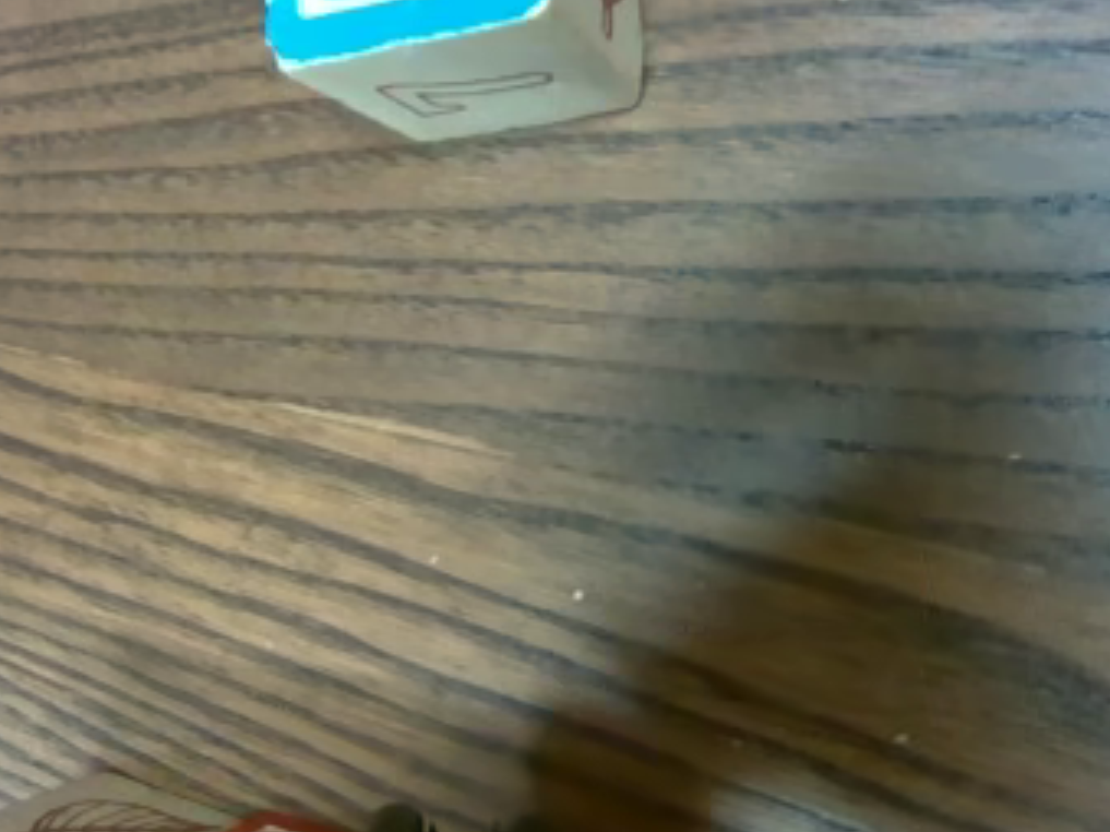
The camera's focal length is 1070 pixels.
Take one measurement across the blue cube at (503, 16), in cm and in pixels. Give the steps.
Physical size ≈ 3.9 cm
Edges: (263, 16), (640, 16)
Size in the image = 640 - 263 = 377 px
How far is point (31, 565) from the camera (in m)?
0.16
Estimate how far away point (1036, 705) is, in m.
0.10
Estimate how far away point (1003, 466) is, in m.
0.10
